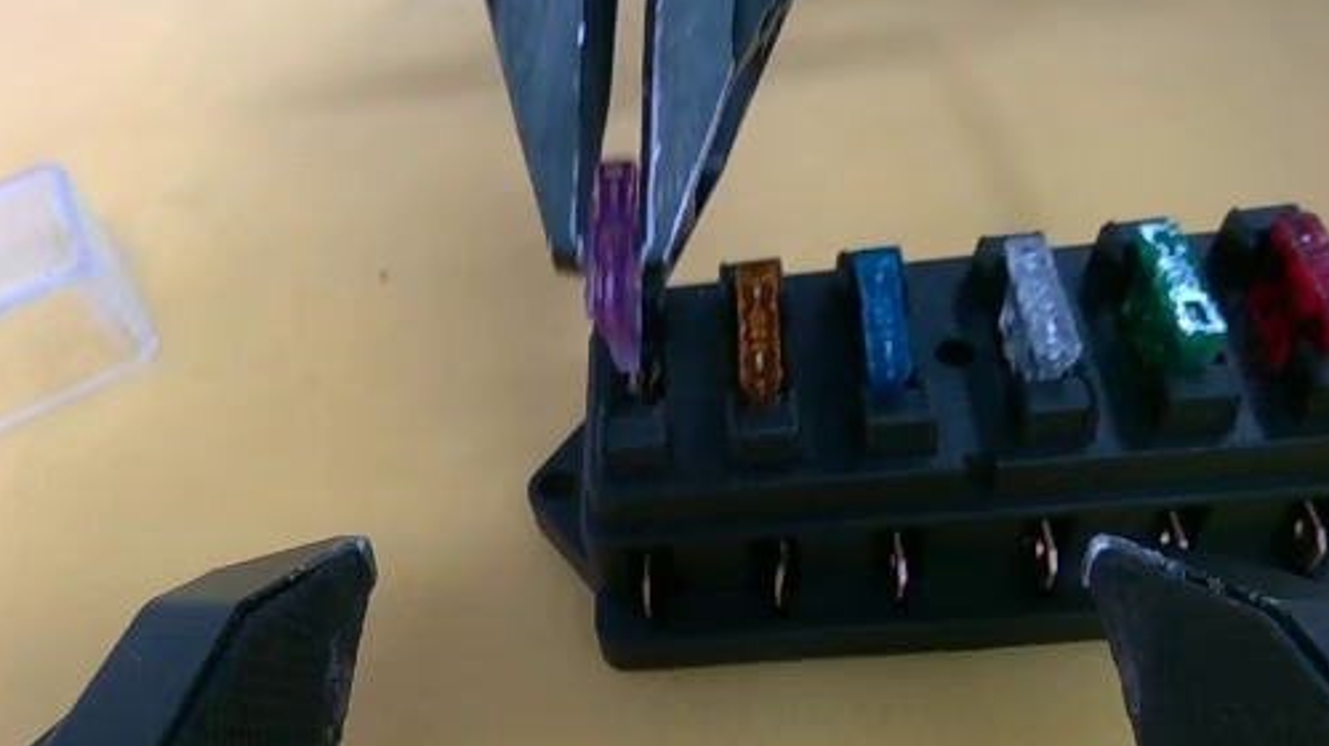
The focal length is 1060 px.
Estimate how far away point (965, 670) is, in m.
0.132
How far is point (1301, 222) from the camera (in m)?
0.120
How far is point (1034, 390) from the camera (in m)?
0.115
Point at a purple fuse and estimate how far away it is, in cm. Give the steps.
Location: (619, 294)
Opposite edges: (613, 161), (613, 363)
Size in pixels = 363 - 161 = 202 px
Physical size ≈ 2.1 cm
Distance = focal length * physical size / size in pixels = 1060 * 2.1 / 202 = 11.0 cm
